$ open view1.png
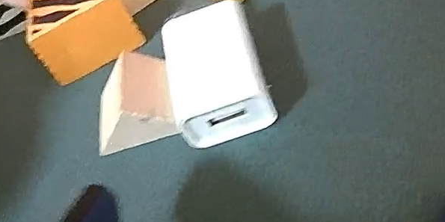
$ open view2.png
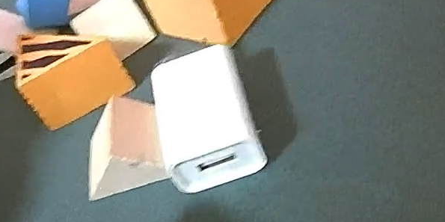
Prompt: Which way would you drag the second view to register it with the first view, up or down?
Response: up

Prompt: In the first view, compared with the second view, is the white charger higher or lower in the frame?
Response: higher

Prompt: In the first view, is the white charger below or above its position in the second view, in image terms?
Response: above

